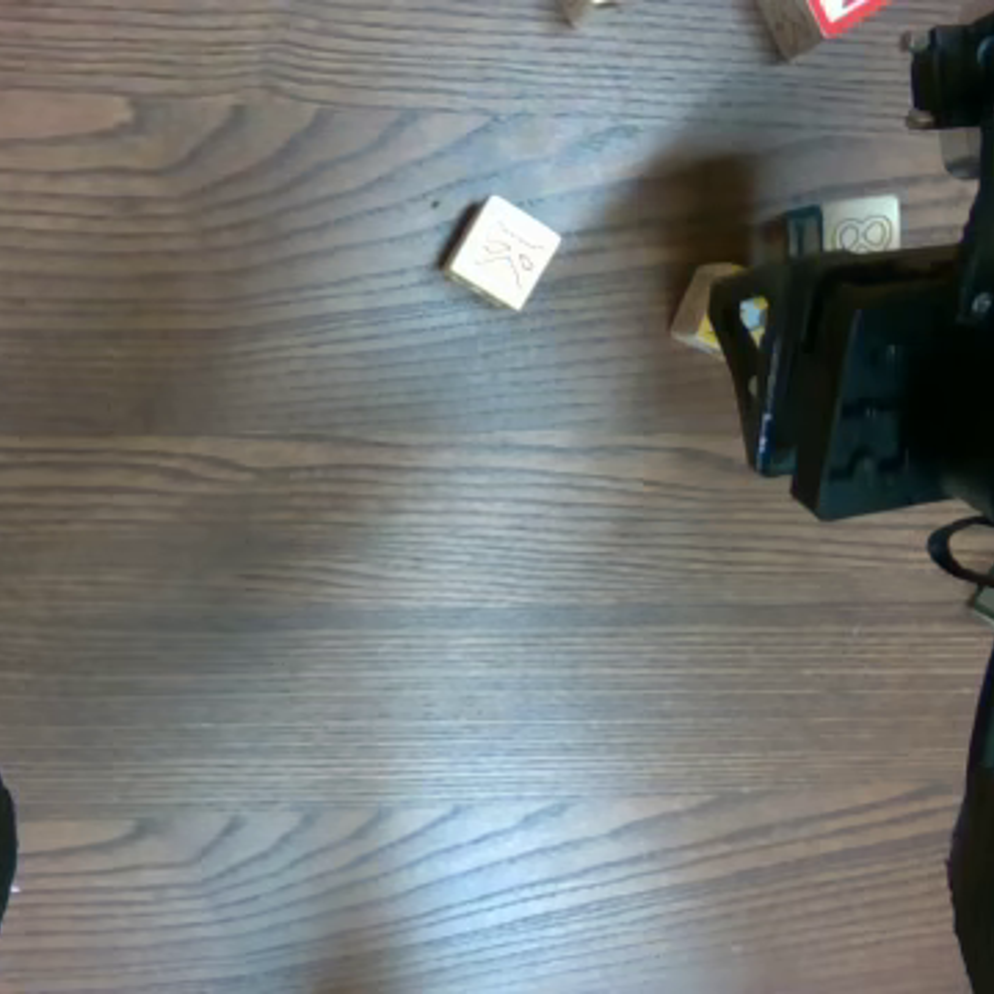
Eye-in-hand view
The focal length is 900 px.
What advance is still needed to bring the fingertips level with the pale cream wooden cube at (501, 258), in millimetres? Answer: 249 mm.
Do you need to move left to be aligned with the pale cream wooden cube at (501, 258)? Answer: No
